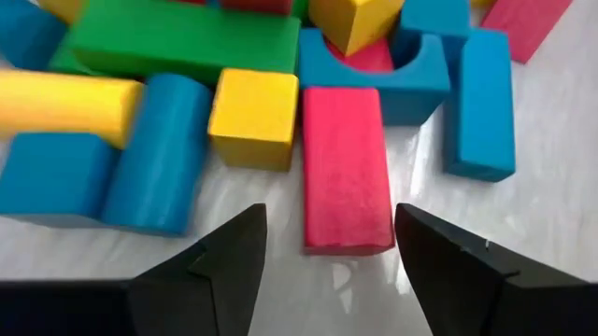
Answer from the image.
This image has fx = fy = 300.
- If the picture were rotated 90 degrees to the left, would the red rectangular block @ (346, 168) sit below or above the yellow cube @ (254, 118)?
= above
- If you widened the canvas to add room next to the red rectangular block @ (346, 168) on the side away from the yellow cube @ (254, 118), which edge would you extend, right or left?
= right
